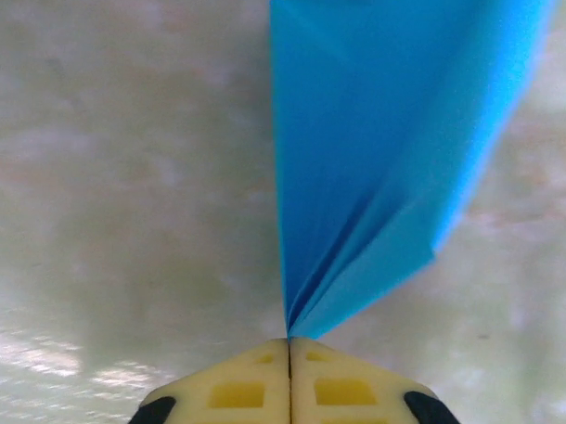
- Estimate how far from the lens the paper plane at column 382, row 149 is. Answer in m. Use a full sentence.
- Looking through the camera, the paper plane at column 382, row 149 is about 0.161 m away.
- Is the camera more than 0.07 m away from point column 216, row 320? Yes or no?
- Yes.
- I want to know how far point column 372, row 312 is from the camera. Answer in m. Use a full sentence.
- Relative to the camera, point column 372, row 312 sits at a depth of 0.160 m.
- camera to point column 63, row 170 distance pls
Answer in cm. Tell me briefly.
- Point column 63, row 170 sits 11.3 cm from the camera.
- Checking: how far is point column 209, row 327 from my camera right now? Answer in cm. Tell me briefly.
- Point column 209, row 327 is at a depth of 13.3 cm.
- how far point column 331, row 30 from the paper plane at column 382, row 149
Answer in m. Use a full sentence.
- A straight line from point column 331, row 30 to the paper plane at column 382, row 149 would be 0.054 m long.
